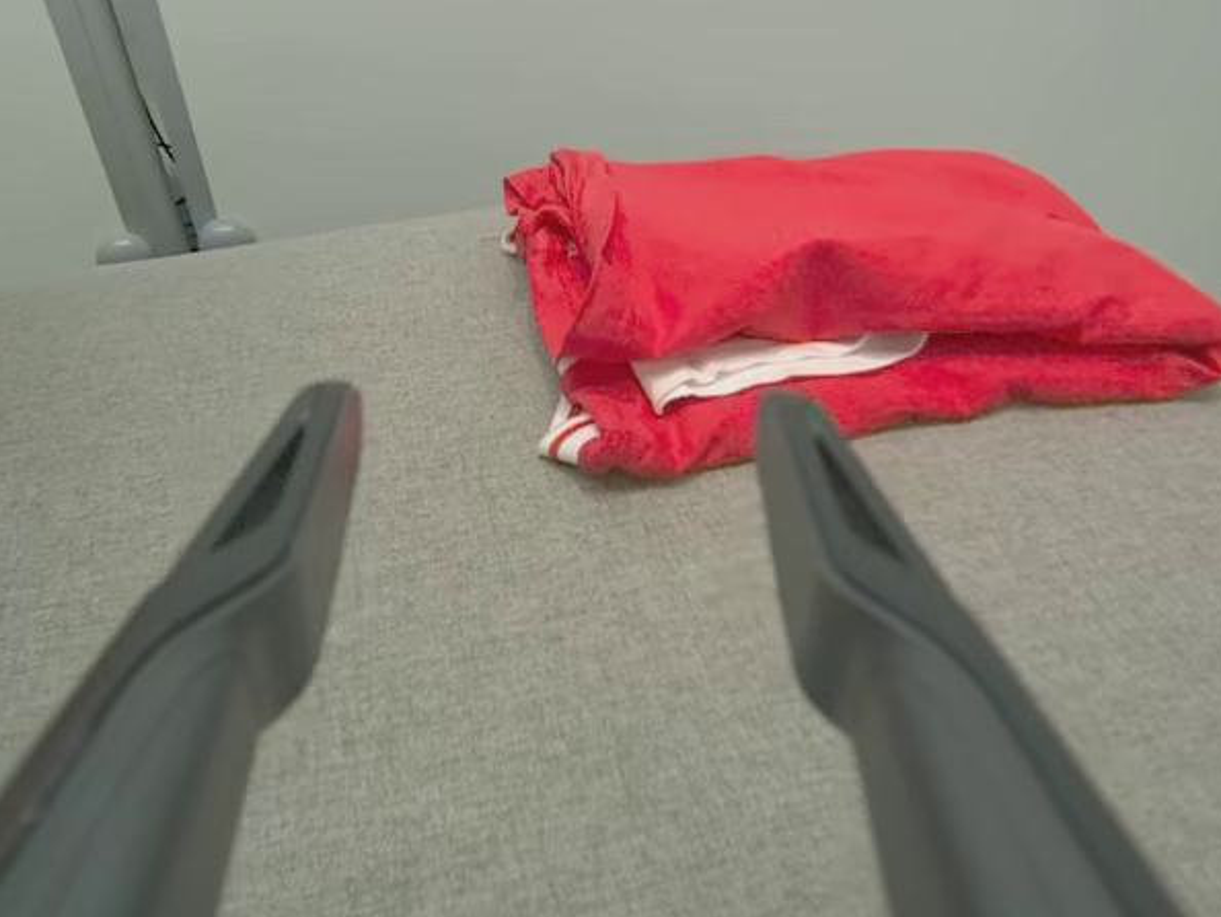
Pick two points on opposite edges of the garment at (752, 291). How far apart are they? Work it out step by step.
Physical span ≈ 17.6 cm
Opposite edges: (539, 324), (1110, 236)
Span in the image = sqrt((1110 - 539)^2 + (324 - 236)^2) = 578 px
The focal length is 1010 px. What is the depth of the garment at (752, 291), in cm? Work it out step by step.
Distance from the camera = focal length * physical span / span in the image = 1010 * 17.6 / 578 = 30.8 cm
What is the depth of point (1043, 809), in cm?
6.6
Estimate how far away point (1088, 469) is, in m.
0.267
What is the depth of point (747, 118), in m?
0.719
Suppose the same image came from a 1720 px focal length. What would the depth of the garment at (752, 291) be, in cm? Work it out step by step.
Distance from the camera = focal length * physical span / span in the image = 1720 * 17.6 / 578 = 52.4 cm
